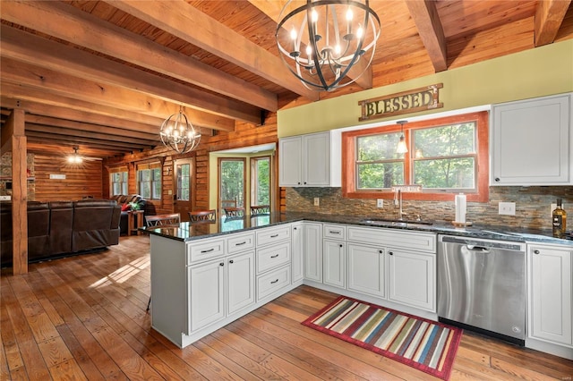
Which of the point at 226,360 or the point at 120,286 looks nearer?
the point at 226,360

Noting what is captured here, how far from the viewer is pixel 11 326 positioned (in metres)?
2.53

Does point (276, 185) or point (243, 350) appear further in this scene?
point (276, 185)

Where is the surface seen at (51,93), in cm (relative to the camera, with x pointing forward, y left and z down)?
(373, 332, -137)

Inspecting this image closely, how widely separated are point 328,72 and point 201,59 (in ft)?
5.27

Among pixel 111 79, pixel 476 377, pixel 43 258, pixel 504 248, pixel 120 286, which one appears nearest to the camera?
pixel 476 377

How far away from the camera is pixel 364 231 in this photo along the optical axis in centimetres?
300

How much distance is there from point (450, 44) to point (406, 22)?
2.44 feet

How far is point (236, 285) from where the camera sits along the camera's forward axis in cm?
263

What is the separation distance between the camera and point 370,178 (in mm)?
3736

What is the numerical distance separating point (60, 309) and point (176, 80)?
309cm

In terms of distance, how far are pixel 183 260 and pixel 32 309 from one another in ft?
7.10

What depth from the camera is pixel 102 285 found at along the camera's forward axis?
3.59m

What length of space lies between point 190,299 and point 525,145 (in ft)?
10.6

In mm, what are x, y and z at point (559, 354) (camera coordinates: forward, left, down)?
(2094, -2158, 1301)

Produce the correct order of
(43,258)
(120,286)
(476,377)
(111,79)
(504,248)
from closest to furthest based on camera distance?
(476,377)
(504,248)
(111,79)
(120,286)
(43,258)

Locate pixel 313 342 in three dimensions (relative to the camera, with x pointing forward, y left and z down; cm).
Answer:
(229, -24, 132)

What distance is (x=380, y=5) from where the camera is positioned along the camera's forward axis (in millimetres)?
2287

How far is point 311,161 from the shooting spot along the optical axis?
12.5 ft

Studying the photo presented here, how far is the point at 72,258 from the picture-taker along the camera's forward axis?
5.00 meters

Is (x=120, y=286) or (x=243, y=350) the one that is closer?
(x=243, y=350)

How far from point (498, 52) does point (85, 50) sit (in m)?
4.26

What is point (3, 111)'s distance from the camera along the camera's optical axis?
4.48 metres
